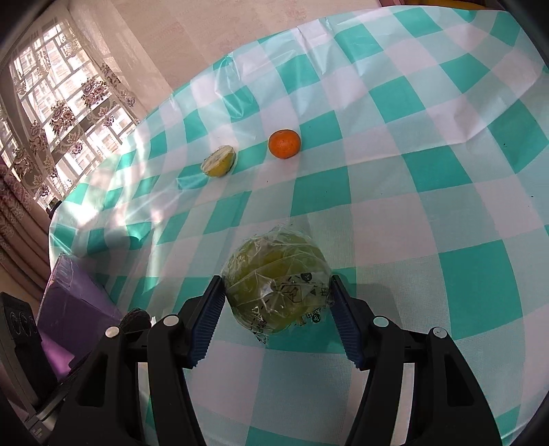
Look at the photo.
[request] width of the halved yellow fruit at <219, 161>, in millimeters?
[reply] The halved yellow fruit at <219, 161>: about 59 mm.
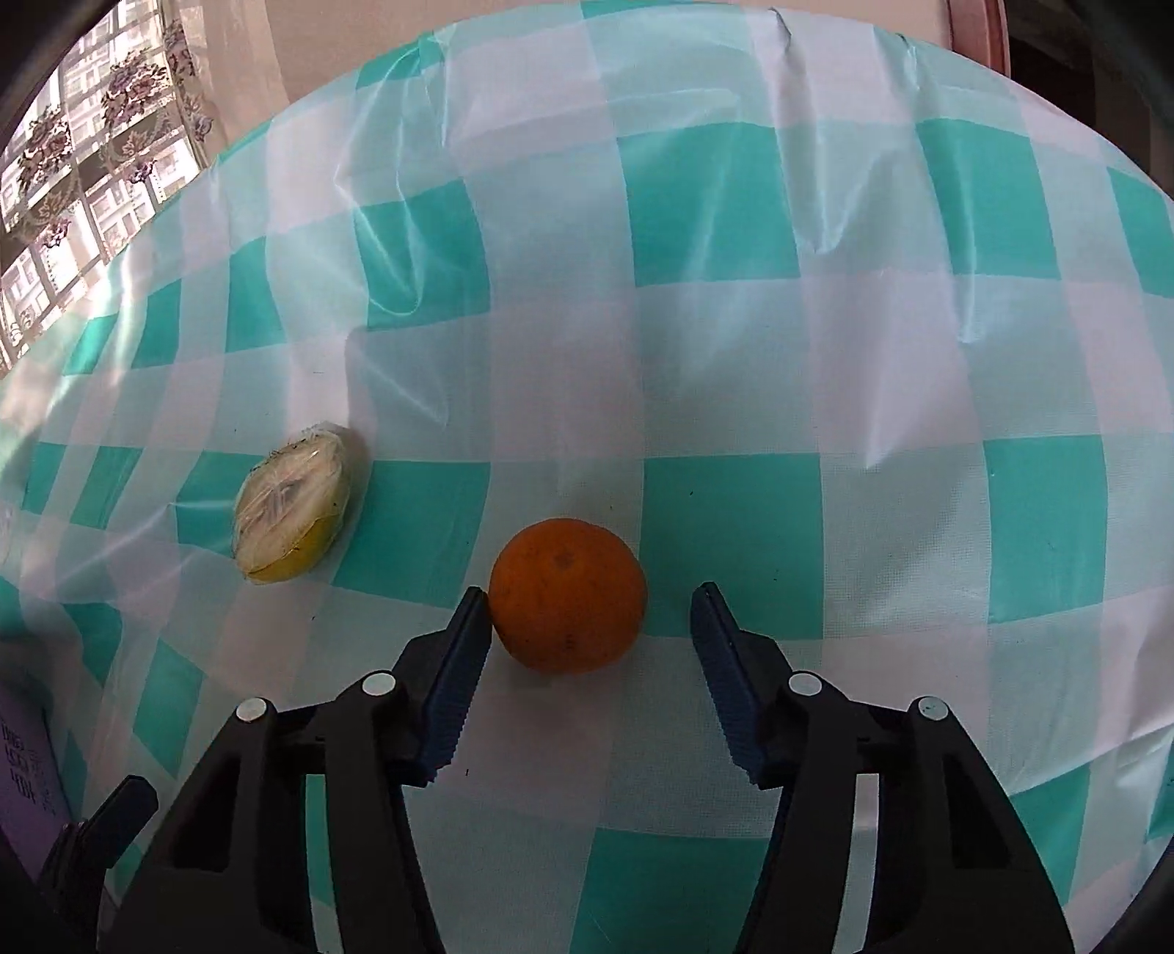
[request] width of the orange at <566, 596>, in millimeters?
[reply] The orange at <566, 596>: about 40 mm.
